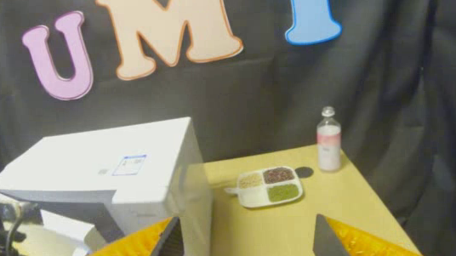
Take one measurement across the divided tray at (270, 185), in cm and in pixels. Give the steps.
True span ≈ 16.8 cm
Edge pixels: (234, 193), (301, 181)
Span in the image = √((301 − 234)² + (193 − 181)²) = 68 px
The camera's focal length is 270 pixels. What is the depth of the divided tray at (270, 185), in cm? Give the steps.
Distance = focal length × true span ÷ span in the image = 270 × 16.8 ÷ 68 = 66.7 cm
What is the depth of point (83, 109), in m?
0.74
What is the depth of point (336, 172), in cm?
65.9
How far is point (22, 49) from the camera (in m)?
0.66
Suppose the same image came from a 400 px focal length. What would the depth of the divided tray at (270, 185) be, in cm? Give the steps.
Distance = focal length × true span ÷ span in the image = 400 × 16.8 ÷ 68 = 98.8 cm
